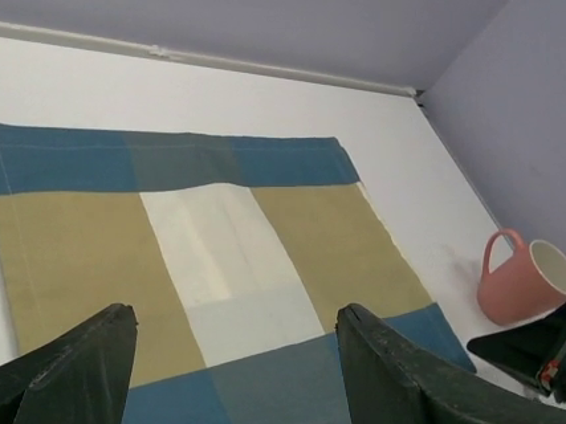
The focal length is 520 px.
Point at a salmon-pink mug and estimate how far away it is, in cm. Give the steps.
Location: (537, 280)
Endpoints: (478, 293), (561, 252)
Span in pixels = sqrt((561 - 478)^2 + (293 - 252)^2) = 93 px
Real span ≈ 11.4 cm
Depth = focal length * real span / span in pixels = 520 * 11.4 / 93 = 63.7 cm
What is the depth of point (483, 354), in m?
0.525
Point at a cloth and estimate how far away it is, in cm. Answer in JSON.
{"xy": [236, 243], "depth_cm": 54.5}
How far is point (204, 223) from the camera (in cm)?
54.1
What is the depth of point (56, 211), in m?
0.468
